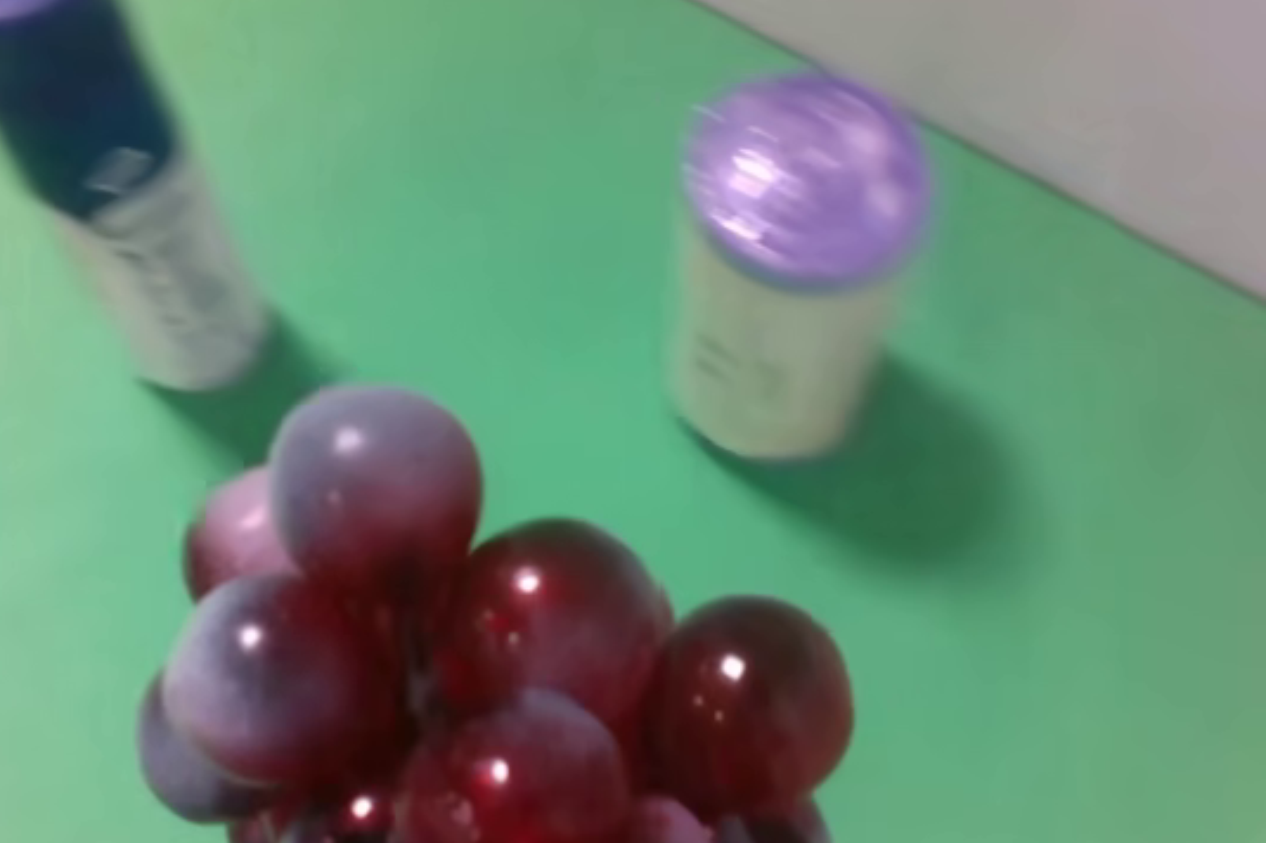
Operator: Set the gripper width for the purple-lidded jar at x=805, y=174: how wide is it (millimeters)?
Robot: About 56 millimeters, judging by the image.
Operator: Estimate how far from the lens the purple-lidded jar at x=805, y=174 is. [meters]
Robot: 0.362 meters, roughly.
